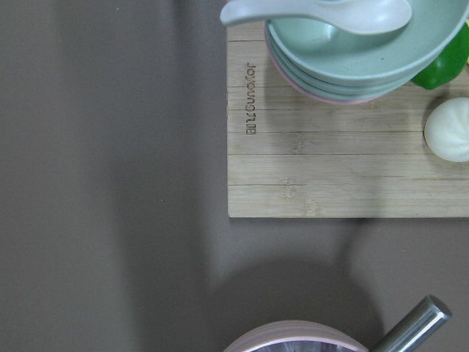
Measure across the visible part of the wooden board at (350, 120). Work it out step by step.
Physical size ≈ 19.5 cm
Endpoints: (228, 120), (425, 120)
Size in the image = 425 - 228 = 197 px
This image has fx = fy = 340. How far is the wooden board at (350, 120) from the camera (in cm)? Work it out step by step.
Distance from the camera = focal length × physical size / size in the image = 340 × 19.5 / 197 = 33.7 cm
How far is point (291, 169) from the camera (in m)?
0.342
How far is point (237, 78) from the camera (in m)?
0.339
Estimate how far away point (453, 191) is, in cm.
33.8
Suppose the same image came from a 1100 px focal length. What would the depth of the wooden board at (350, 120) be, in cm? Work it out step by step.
Distance from the camera = focal length × physical size / size in the image = 1100 × 19.5 / 197 = 108.9 cm
